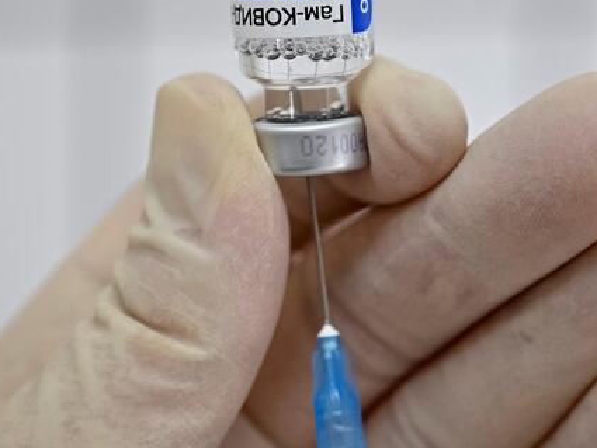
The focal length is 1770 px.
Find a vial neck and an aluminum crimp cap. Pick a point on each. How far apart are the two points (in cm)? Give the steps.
Vial neck: pixel (306, 103), depth ≈ 22.6 cm
Aluminum crimp cap: pixel (313, 145), depth ≈ 21.4 cm
Offset across the image ≈ 0.6 cm
Depth offset = 22.6 - 21.4 = 1.2 cm
Distance = sqrt(offset across the image^2 + depth offset^2) = sqrt(0.6^2 + 1.2^2) = 1.3 cm
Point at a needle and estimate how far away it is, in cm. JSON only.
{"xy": [319, 252], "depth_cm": 22.3}
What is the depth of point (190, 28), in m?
0.297
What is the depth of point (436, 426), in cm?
23.3
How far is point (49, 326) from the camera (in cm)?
25.5
